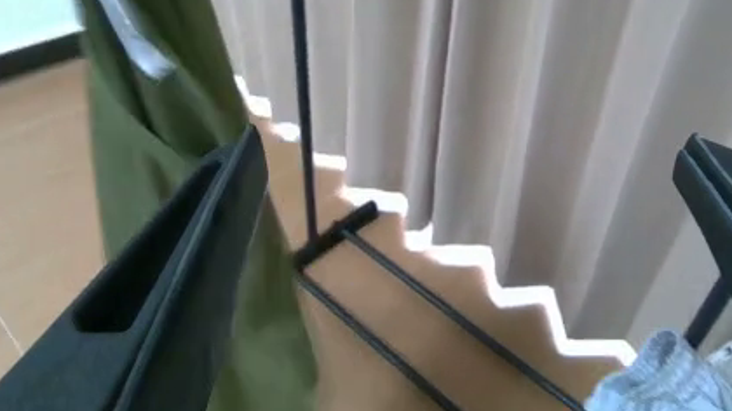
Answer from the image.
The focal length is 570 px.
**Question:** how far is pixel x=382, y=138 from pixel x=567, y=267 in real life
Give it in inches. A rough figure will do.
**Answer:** around 18 inches

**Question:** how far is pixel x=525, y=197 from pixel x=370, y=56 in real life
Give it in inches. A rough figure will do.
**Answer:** around 15 inches

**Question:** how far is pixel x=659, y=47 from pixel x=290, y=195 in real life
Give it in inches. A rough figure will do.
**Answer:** around 36 inches

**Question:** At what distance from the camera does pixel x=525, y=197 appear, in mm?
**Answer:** around 1016 millimetres

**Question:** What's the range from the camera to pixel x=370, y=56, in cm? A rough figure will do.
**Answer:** around 106 centimetres

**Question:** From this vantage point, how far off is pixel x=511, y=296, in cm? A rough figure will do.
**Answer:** around 115 centimetres

